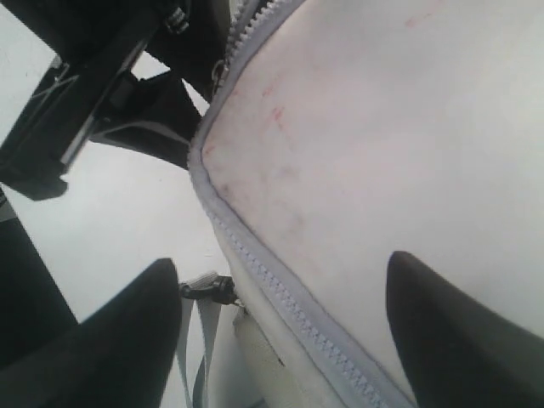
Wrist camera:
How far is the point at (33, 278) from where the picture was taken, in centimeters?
Close to 31.9 cm.
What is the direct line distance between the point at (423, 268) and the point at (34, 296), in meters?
That's roughly 0.310 m.
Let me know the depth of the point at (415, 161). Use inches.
Maybe 8.6 in.
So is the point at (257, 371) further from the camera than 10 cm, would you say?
Yep
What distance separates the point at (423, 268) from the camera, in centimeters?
I'd say 10.2 cm.
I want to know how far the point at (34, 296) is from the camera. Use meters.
0.317 m.
